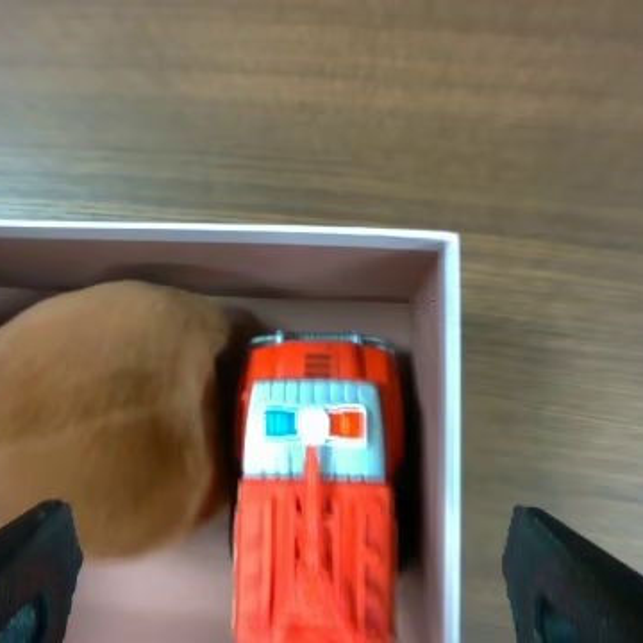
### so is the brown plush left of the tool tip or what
Yes.

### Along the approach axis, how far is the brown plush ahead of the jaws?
6.4 centimeters.

